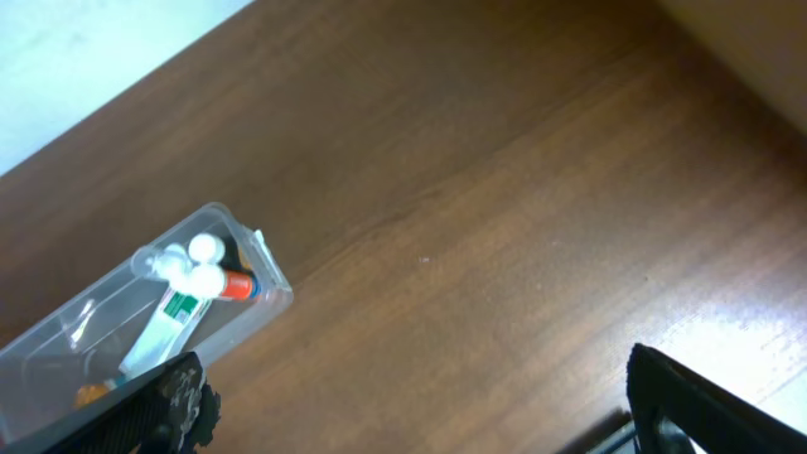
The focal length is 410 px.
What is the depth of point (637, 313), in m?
0.451
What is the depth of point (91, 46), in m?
0.547
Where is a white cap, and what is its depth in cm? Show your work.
Pixel: (206, 247)
Opposite edges: (188, 248), (225, 248)
Span in pixels = 225 - 188 = 37 px
True span ~ 3.6 cm
Distance from the camera = focal length * true span / span in pixels = 410 * 3.6 / 37 = 39.9 cm
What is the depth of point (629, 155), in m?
0.492
